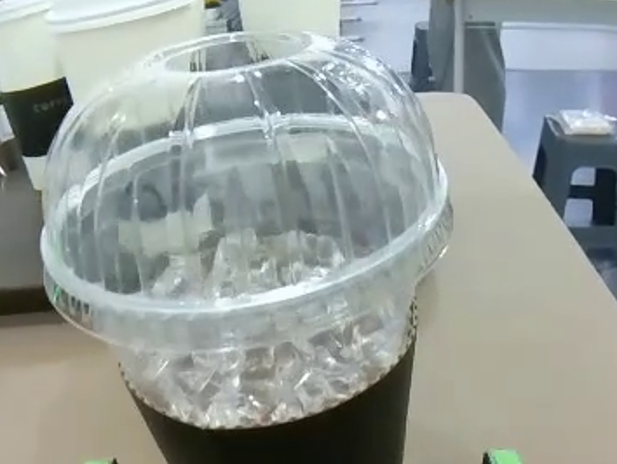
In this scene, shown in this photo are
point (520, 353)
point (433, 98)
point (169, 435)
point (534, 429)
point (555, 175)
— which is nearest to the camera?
point (169, 435)

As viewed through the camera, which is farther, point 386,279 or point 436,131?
point 436,131

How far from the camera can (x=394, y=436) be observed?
15.9 centimetres

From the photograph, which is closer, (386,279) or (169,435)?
(386,279)

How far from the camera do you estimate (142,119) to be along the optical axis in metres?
0.121

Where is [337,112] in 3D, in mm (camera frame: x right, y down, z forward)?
(5, -23, 118)

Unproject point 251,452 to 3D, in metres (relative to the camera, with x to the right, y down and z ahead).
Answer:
(-0.013, 0.048, 0.133)

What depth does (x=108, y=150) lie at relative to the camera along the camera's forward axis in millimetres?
121

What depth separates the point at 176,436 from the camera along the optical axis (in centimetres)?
13.8

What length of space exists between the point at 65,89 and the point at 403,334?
0.424 meters

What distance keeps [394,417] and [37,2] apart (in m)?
0.435

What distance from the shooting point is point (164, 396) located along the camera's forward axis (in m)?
0.129

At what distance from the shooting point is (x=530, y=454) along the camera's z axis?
0.790 feet

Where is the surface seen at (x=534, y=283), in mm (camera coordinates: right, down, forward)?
(129, 29, 345)

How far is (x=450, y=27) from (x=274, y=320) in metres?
1.729

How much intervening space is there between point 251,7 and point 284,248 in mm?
382

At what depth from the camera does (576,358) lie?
0.941 feet

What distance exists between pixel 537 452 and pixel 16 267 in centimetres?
36.1

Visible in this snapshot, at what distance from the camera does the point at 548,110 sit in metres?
3.087

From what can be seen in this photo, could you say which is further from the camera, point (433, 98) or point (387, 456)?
point (433, 98)

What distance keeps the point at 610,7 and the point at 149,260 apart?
1687 millimetres

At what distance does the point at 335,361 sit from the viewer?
0.415ft

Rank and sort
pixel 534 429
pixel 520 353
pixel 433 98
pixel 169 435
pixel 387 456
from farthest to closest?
pixel 433 98, pixel 520 353, pixel 534 429, pixel 387 456, pixel 169 435
